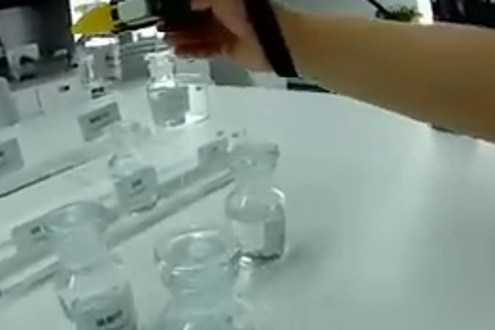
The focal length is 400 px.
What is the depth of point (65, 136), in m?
0.377
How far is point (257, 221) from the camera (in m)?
0.293
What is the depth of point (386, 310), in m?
0.246
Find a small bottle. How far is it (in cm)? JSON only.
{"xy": [254, 202], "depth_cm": 29.1}
